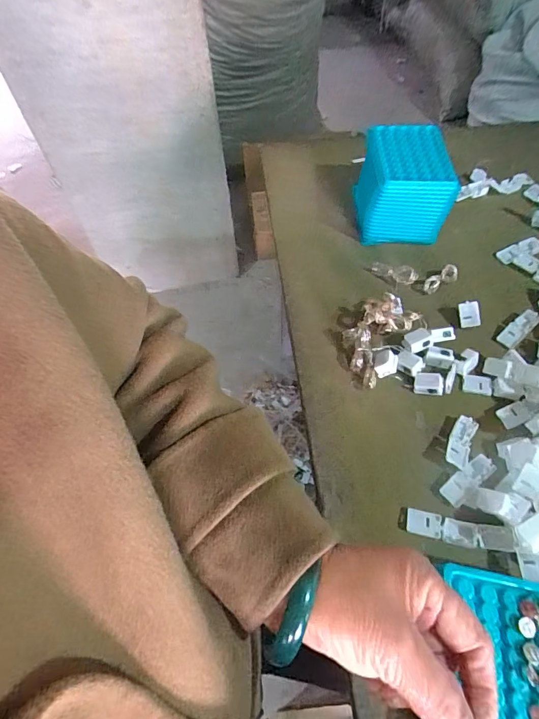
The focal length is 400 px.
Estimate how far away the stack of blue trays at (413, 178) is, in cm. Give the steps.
Endpoints: (406, 124), (406, 243)
Actual size ≈ 14.9 cm
Apparent size = 243 − 124 = 119 px
Distance from the camera = focal length × actual size ÷ apparent size = 400 × 14.9 ÷ 119 = 50.1 cm
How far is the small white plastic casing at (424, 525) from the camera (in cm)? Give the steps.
Endpoints: (406, 520), (442, 528)
Actual size ≈ 3.1 cm
Apparent size = √((442 − 406)² + (528 − 520)²) = 37 px
Distance from the camera = focal length × actual size ÷ apparent size = 400 × 3.1 ÷ 37 = 33.5 cm
